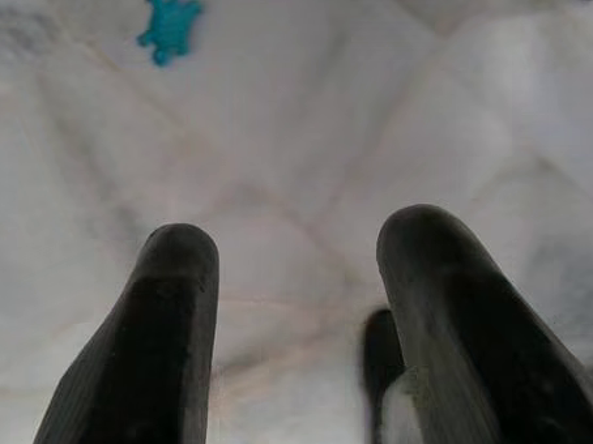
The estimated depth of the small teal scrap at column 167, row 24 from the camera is 27.1 in.
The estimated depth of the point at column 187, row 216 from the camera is 26.6 in.
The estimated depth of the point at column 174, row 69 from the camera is 27.1 in.
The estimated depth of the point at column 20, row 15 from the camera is 27.5 in.
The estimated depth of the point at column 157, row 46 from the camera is 27.1 in.
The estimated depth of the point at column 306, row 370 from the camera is 25.9 in.
